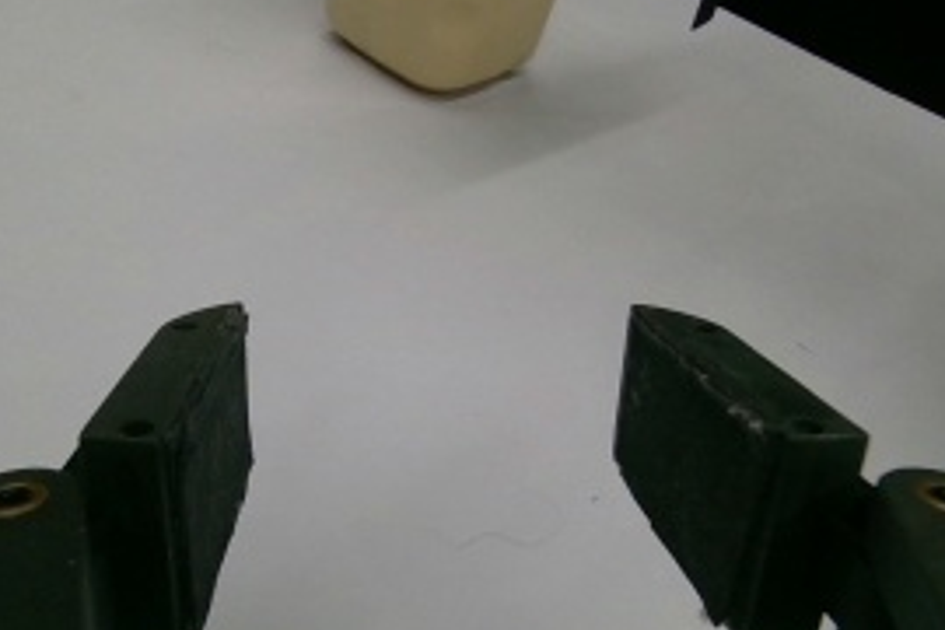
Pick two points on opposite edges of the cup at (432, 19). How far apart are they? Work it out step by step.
Actual size ≈ 9.6 cm
Endpoints: (330, 19), (547, 19)
Apparent size = 547 − 330 = 217 px
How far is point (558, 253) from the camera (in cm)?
27.1
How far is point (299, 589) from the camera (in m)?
0.165
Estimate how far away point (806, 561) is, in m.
0.080
